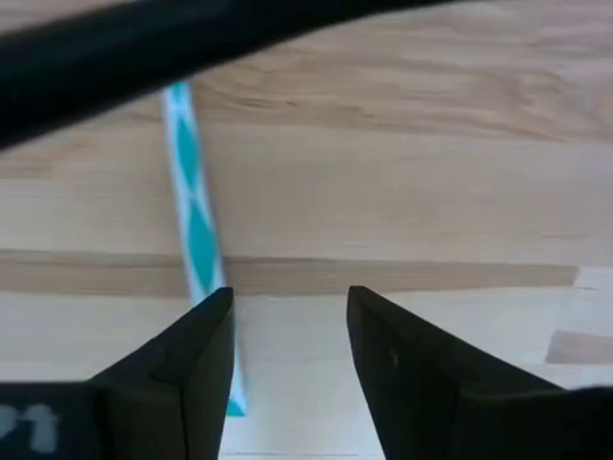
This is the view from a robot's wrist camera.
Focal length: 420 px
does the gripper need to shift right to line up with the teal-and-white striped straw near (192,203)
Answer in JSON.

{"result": false}

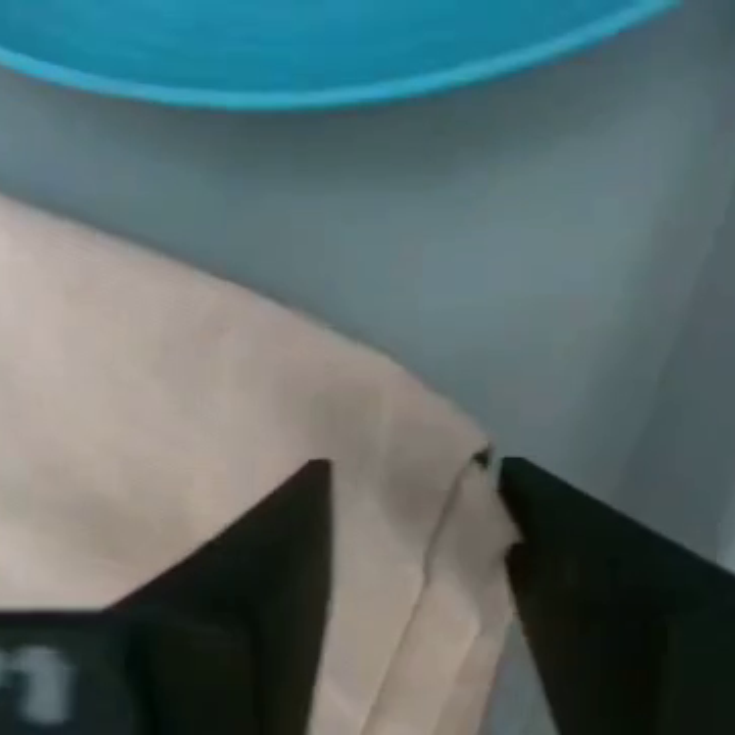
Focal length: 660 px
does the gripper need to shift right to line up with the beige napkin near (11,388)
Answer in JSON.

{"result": false}

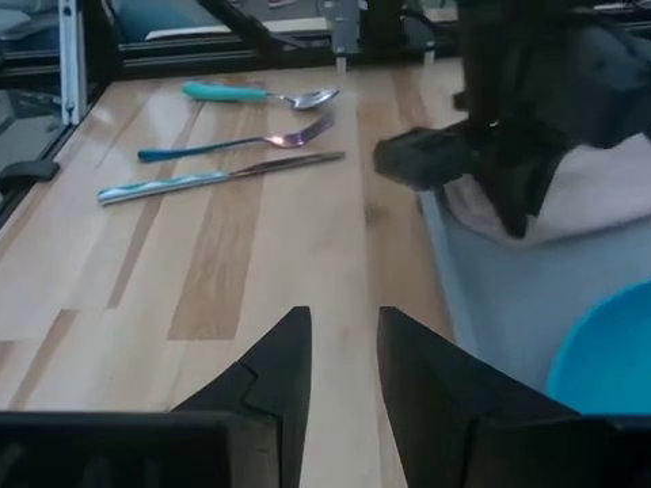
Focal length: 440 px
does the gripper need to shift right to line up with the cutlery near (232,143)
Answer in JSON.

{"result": false}

